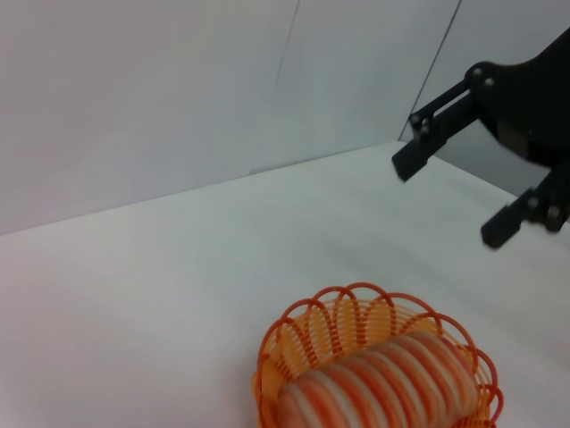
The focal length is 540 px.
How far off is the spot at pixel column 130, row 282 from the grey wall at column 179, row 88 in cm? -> about 18.0 centimetres
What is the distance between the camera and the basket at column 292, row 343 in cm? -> about 38.7 centimetres
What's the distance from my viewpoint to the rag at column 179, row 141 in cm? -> I don't see any rag in this image.
